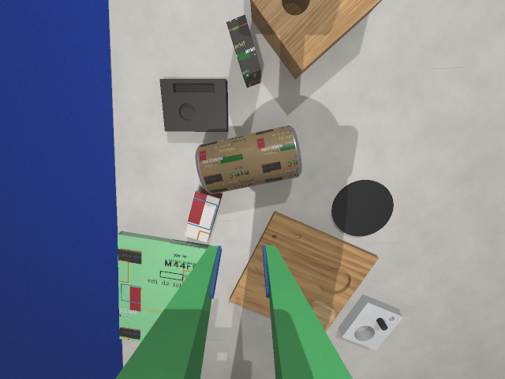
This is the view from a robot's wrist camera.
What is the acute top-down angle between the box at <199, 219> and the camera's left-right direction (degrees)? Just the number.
72
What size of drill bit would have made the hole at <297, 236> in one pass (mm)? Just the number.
10
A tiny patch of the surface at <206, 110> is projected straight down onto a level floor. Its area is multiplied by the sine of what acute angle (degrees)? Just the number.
90
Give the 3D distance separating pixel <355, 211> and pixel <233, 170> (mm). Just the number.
200
